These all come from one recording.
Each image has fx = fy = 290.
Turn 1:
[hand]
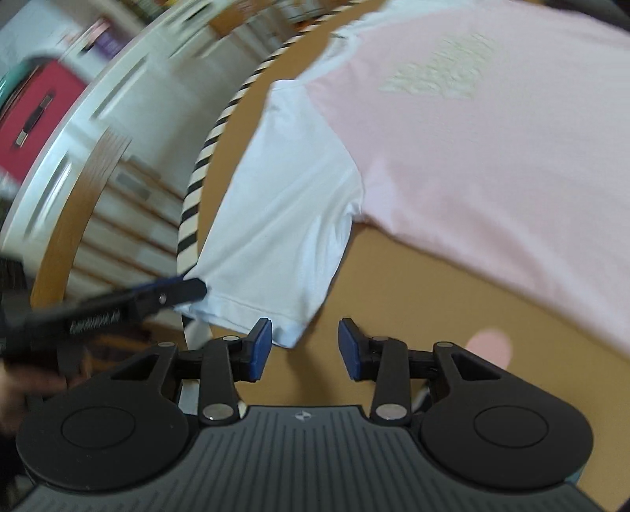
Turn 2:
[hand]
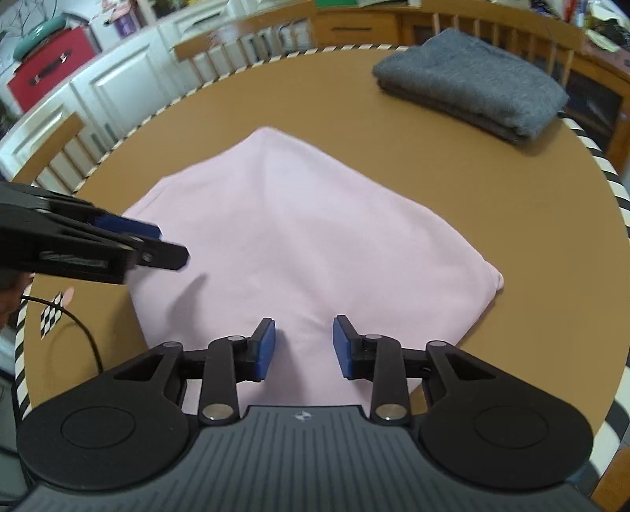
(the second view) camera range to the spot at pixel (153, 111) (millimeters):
1040
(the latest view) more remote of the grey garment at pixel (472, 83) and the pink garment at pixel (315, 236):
grey garment
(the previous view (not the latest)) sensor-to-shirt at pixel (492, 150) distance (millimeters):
165
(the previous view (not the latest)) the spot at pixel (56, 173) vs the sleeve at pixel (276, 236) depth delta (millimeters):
403
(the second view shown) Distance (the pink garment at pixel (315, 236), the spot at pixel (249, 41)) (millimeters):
1431
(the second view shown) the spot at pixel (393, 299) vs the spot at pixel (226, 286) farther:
spot at pixel (226, 286)
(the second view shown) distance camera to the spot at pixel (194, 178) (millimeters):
282
